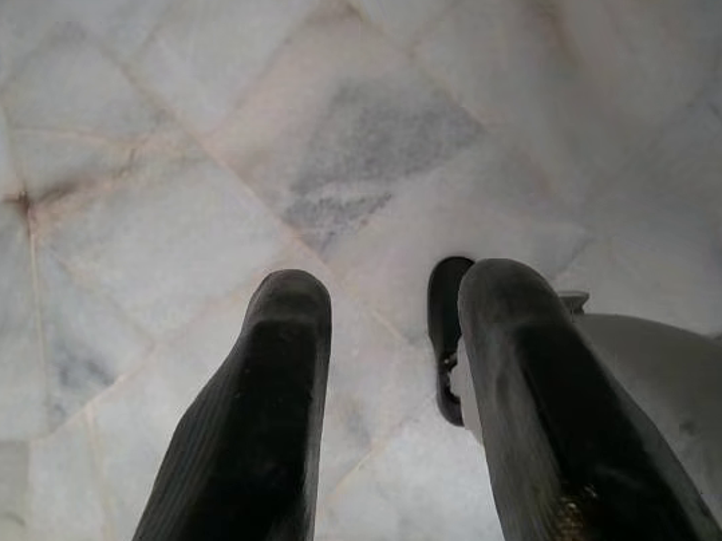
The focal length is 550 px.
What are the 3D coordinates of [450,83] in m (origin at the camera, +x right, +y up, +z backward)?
(0.104, 0.218, -0.629)

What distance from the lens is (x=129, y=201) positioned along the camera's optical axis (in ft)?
2.188

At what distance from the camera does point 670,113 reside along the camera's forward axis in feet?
2.005

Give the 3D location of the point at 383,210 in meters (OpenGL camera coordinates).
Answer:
(0.027, 0.070, -0.641)

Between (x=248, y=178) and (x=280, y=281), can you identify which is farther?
(x=248, y=178)

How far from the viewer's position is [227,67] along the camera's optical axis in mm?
649

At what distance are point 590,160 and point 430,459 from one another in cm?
39.8

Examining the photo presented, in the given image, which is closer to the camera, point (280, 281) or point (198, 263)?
point (280, 281)

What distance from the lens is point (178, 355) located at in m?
0.673

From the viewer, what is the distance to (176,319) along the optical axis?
67.1 cm

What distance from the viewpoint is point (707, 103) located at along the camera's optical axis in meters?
0.609

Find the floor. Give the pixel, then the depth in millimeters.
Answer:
(169, 111), 657 millimeters

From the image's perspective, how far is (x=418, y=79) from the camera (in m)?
0.632

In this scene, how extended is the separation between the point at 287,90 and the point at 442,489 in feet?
1.683

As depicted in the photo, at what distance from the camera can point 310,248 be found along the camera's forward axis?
0.650 meters

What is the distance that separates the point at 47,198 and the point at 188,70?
0.782ft

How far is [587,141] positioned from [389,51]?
0.825 feet

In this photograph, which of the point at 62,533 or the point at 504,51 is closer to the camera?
the point at 504,51
